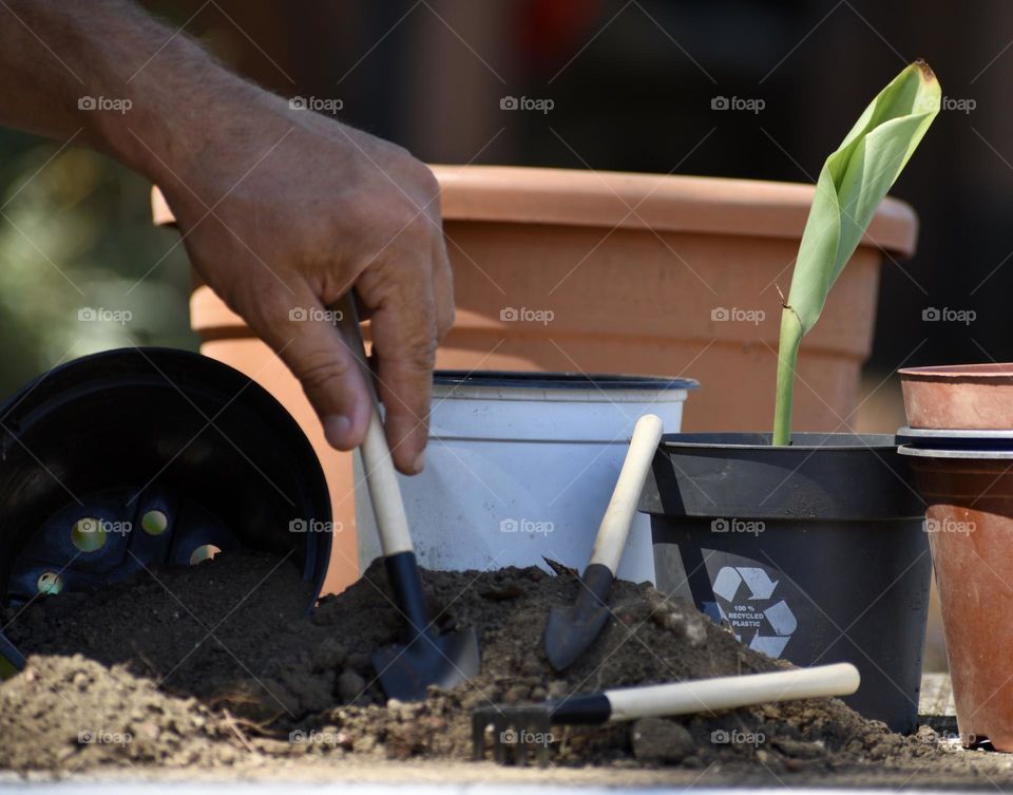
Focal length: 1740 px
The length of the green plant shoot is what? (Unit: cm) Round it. 16
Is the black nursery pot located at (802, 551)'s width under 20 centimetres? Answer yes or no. Yes.
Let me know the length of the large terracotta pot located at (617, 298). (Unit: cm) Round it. 35
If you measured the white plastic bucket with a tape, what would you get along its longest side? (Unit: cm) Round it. 15
